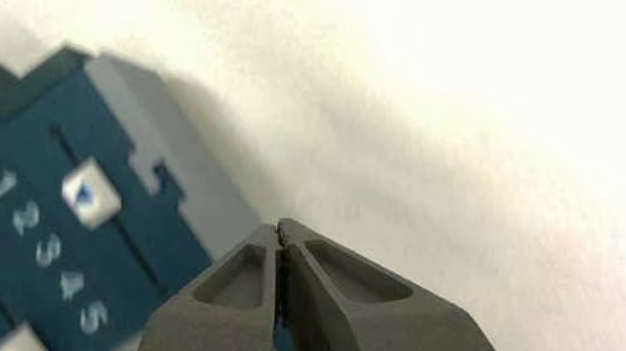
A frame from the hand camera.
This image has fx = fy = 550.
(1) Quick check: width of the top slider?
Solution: Roughly 1.7 cm
